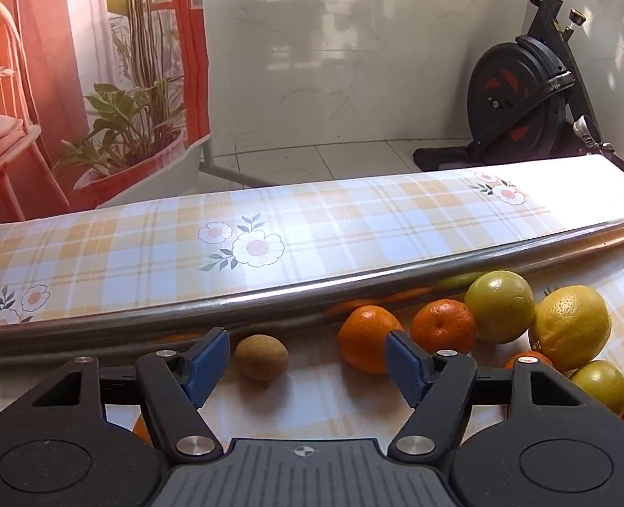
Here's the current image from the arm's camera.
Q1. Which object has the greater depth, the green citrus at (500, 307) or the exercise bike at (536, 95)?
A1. exercise bike

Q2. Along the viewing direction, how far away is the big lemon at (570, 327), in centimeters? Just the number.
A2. 18.0

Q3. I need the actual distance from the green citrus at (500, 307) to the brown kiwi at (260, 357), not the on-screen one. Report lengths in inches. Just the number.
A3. 5.6

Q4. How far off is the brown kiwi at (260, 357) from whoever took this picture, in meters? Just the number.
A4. 0.191

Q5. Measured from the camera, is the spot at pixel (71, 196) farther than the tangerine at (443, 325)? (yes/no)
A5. Yes

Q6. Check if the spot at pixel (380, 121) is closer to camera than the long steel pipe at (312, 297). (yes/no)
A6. No

